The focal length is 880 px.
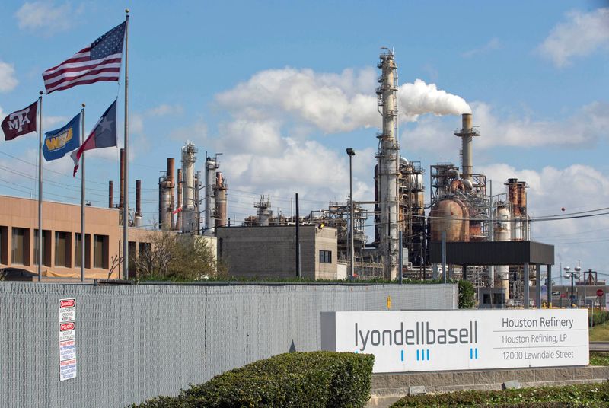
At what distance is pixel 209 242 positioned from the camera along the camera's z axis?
228 feet

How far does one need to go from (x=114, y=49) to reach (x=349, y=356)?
45.7ft

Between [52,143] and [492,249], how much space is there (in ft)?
82.3

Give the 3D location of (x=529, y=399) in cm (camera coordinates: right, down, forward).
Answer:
(468, 407, 1833)

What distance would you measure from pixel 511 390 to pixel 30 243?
123 ft

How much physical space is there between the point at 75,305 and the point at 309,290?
10.3 metres

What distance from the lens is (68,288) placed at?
12.2 metres

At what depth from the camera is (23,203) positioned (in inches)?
1984

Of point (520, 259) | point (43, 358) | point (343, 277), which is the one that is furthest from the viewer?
point (343, 277)

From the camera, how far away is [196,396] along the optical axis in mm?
11680

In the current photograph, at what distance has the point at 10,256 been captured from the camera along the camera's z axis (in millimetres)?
49094

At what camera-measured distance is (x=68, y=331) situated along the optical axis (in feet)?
39.8

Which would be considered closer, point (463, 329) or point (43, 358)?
point (43, 358)

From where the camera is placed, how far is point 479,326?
70.5 ft

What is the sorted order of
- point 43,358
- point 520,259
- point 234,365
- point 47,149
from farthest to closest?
point 520,259 → point 47,149 → point 234,365 → point 43,358

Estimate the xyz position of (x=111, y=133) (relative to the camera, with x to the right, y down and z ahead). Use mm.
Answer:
(-6037, -2203, 27531)

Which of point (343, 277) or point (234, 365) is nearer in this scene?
point (234, 365)

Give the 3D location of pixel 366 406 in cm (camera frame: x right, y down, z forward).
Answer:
(131, 429, 1861)

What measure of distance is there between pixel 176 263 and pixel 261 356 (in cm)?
3154

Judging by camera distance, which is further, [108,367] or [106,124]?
[106,124]

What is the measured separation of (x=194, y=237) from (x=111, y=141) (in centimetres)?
3258

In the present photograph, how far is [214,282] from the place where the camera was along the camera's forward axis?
33.0 metres

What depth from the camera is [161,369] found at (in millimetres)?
14773
